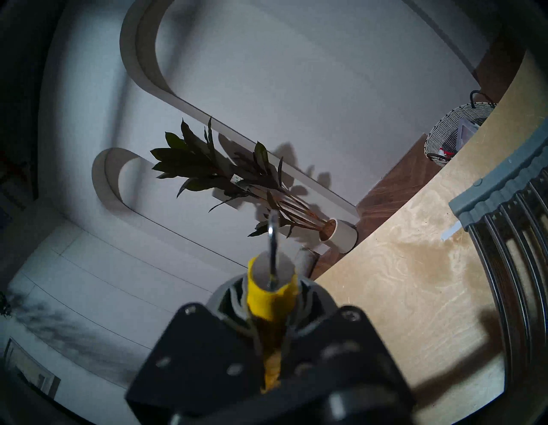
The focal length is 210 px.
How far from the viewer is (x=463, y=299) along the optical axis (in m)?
0.190

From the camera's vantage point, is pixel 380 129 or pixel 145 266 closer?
pixel 380 129

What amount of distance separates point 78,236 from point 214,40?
226.0 centimetres

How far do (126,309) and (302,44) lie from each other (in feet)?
8.410

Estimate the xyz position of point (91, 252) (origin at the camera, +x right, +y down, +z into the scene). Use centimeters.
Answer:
(-183.4, 40.9, 187.3)

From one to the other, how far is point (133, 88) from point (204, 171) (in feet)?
2.573

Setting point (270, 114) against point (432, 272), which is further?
point (270, 114)

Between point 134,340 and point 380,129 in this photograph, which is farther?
point 134,340

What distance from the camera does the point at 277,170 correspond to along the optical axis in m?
1.418

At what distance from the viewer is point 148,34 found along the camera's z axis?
1.183 metres

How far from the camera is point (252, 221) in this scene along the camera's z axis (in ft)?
6.465

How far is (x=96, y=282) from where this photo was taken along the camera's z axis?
173.1cm

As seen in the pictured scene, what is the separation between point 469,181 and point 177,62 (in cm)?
173.1

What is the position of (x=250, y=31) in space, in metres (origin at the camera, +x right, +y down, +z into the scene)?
(-0.130, -1.148, 1.167)

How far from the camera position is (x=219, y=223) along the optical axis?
6.652 feet

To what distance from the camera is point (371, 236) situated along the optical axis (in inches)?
15.03

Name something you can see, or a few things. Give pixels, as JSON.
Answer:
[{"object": "grey slatted rack", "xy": [509, 225]}]

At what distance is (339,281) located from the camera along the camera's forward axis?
403 millimetres
